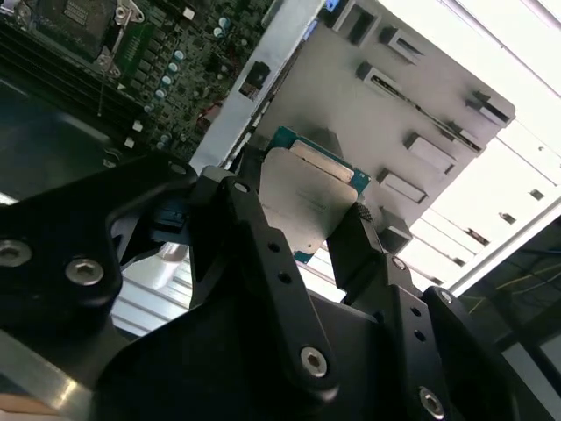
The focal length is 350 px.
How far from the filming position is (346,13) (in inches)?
10.86

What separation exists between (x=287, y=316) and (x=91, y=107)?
35.1 centimetres

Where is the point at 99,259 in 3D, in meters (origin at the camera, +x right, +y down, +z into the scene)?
(-0.035, 0.010, 0.067)

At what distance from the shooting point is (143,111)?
1.120 feet

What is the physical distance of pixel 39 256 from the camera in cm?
6.2

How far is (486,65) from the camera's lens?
333mm

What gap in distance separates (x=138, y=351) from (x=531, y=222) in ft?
1.60

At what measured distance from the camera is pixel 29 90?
0.33 metres

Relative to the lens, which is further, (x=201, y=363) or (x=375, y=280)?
(x=375, y=280)

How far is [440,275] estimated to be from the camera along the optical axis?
18.28 inches

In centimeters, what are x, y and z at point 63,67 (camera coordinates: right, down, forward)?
(-20.2, -13.1, 32.2)

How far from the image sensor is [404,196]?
383 millimetres

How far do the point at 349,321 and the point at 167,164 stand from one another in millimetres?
70

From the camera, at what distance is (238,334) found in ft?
0.24

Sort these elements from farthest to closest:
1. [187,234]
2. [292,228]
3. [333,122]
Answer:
[333,122]
[292,228]
[187,234]

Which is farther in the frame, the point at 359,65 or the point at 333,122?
the point at 333,122

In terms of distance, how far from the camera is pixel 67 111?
344mm

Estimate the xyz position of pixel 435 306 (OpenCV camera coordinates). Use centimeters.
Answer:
(5.0, 3.1, 11.0)

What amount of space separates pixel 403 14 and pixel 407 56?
0.04 metres

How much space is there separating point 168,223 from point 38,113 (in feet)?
0.99

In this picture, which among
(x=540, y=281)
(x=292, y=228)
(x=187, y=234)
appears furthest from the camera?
(x=540, y=281)

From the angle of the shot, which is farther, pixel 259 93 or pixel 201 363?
pixel 259 93

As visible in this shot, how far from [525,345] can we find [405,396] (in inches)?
63.20
